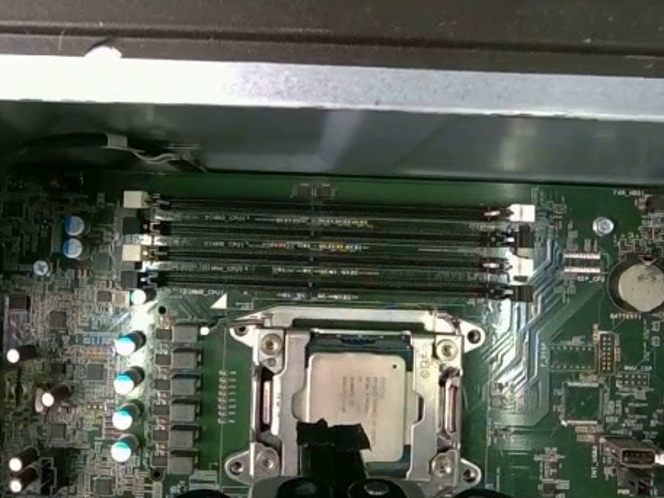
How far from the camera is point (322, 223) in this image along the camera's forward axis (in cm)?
23.3

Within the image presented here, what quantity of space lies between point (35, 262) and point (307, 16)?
189mm

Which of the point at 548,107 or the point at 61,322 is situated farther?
the point at 61,322

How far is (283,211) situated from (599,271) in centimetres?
13.1

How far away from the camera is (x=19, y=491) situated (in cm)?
21.8

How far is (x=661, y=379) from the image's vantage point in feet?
0.802

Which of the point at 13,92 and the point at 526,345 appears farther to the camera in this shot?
the point at 526,345

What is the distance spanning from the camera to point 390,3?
84 mm

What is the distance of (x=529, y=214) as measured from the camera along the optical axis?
0.728 ft

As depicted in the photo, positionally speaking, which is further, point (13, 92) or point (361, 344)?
point (361, 344)

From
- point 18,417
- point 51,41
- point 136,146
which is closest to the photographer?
point 51,41

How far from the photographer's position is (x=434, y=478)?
0.232 metres

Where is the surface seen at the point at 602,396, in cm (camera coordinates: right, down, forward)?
(11.0, 6.0, 24.3)

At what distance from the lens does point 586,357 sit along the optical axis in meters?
0.242

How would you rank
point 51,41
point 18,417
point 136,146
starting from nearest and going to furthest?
point 51,41, point 136,146, point 18,417

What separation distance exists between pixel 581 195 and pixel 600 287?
0.126 ft

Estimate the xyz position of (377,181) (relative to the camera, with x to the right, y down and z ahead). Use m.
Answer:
(0.018, -0.027, 0.231)

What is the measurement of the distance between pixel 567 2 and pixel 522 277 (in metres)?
0.151

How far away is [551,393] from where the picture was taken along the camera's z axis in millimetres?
241

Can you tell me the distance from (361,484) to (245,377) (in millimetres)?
124

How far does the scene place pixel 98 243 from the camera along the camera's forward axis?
0.228 m

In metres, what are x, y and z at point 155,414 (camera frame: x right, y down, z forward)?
(-0.071, 0.067, 0.230)

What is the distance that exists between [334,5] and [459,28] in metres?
0.019
